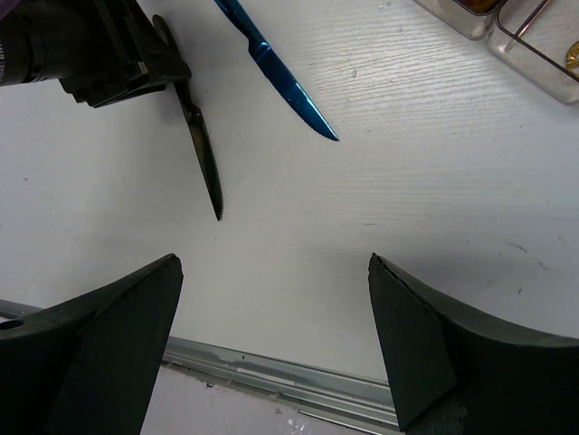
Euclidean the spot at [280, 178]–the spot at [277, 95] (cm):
7.7
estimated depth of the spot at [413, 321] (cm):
9.7
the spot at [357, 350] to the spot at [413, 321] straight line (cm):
27.3
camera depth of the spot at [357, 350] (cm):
34.9
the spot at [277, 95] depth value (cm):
32.6
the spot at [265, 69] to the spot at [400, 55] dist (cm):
11.9
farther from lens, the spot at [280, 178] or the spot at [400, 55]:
spot at [280, 178]
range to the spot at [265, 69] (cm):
32.4
